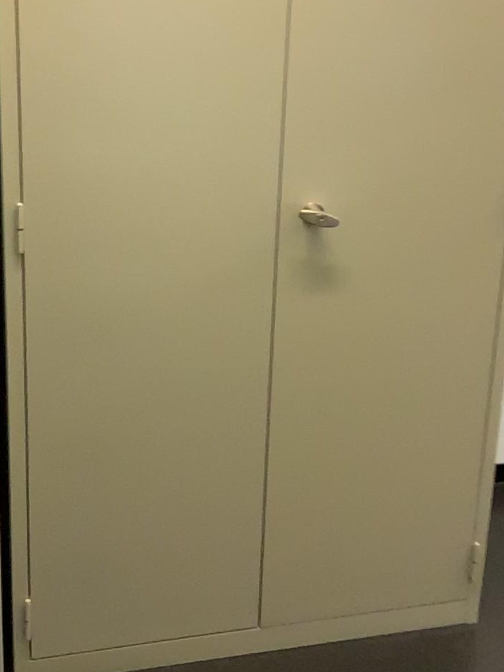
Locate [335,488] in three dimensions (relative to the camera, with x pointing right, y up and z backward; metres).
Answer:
(0.17, -0.30, -2.33)

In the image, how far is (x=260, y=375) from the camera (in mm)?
2181

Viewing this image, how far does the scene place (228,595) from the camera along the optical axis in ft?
7.77

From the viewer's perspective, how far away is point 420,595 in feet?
8.19

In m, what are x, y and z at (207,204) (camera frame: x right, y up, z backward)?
(-0.08, 0.23, -2.01)

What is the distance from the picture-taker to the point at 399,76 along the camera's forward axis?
201 cm

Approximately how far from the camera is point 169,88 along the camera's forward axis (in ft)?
6.25

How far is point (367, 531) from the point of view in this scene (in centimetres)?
240

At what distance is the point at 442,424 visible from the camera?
2.34 m

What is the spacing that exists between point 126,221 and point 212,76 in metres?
0.29

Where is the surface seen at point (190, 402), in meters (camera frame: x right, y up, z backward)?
(-0.12, -0.12, -2.16)

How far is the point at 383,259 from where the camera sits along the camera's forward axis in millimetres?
2153

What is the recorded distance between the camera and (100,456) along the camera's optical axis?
2.15 m
